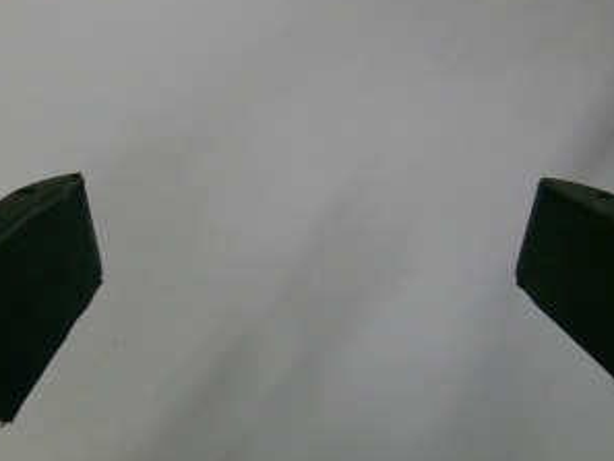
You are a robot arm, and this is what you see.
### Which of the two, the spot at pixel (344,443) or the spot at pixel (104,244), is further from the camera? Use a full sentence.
In terms of distance to the camera, between the spot at pixel (344,443) and the spot at pixel (104,244) the larger belongs to the spot at pixel (104,244).

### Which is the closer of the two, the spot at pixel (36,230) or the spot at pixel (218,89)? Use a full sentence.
Of the two, the spot at pixel (36,230) and the spot at pixel (218,89), the one nearest the camera is the spot at pixel (36,230).

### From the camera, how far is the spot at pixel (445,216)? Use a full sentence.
The camera sees the spot at pixel (445,216) at a depth of 18.8 cm.

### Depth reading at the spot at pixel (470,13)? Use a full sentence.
The camera is separated from the spot at pixel (470,13) by 23.6 cm.

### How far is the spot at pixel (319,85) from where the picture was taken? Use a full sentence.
Measured from the camera, the spot at pixel (319,85) is 21.3 cm away.

